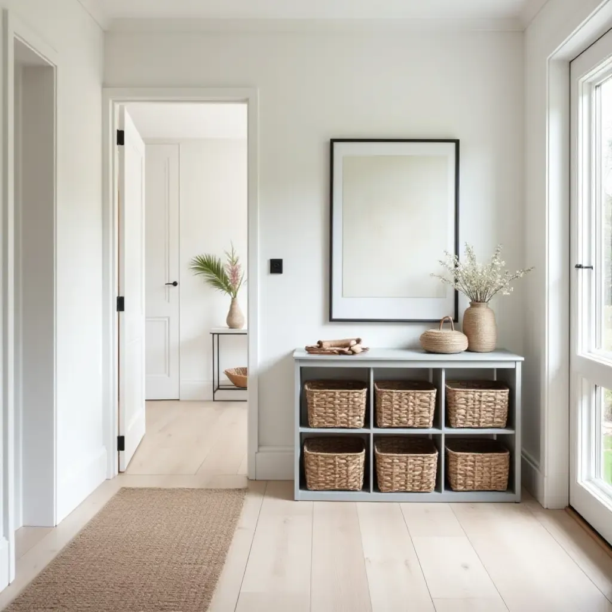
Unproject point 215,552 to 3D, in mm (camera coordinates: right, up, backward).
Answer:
(-371, -1009, -2227)

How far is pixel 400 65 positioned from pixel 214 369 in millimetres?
3358

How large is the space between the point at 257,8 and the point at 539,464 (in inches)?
111

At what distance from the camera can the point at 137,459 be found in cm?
347

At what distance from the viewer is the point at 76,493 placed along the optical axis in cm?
271

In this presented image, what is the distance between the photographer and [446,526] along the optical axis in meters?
2.49

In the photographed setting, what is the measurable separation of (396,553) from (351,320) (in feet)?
4.16

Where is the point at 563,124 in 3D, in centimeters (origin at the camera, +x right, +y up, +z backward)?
(127, 90, -269)

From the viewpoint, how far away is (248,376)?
3.01 m

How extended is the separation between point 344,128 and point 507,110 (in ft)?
3.02

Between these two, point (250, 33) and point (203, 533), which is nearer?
point (203, 533)

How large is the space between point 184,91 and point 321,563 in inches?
98.5

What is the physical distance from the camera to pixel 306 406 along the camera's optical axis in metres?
3.06

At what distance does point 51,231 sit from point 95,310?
0.66 meters

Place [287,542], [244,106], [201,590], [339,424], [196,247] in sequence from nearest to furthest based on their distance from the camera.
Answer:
[201,590] < [287,542] < [339,424] < [244,106] < [196,247]

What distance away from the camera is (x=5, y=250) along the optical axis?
6.66ft

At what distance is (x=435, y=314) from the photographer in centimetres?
307

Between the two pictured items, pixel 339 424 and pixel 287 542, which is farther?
pixel 339 424

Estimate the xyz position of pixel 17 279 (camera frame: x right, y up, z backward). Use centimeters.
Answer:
(-130, 12, -246)

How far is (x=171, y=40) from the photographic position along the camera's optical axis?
3.06 meters

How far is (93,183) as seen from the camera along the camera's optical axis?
9.63ft

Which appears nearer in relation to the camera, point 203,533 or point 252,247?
point 203,533

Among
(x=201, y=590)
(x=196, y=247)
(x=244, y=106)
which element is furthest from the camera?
(x=196, y=247)
